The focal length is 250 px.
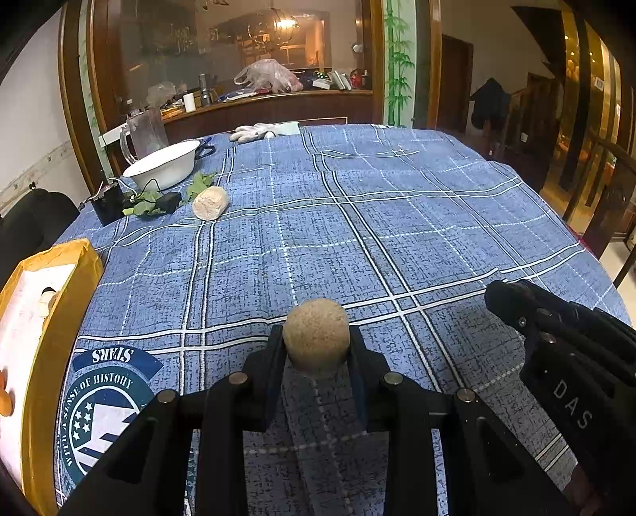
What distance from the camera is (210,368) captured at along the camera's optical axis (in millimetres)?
138

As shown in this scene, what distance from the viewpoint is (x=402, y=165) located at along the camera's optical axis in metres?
0.353

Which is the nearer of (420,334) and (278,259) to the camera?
(420,334)

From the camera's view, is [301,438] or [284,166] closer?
[301,438]

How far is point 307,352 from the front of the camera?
95 mm

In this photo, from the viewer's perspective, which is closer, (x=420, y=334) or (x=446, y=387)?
(x=446, y=387)

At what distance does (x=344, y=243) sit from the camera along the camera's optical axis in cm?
22.1

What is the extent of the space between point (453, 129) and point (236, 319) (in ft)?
15.532

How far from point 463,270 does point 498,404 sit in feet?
0.399

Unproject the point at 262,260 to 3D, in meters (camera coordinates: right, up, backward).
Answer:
(-0.046, 0.007, -0.208)

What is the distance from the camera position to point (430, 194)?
0.946 feet

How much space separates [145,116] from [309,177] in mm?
386

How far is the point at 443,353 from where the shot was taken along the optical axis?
0.450ft

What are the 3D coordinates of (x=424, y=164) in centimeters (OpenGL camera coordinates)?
(18.3, 17.6, -35.8)

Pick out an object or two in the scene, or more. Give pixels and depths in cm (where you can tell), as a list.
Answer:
- blue plaid tablecloth (357,222): 24.3 cm
- round tan fruit (317,339): 9.7 cm
- white bowl (163,162)
- orange fruit (4,397)
- clear jug (145,132)
- pale cylinder (210,203): 24.8 cm

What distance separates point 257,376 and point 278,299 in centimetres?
10.2

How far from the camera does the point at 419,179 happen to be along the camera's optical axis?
320mm

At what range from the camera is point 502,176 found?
305 millimetres
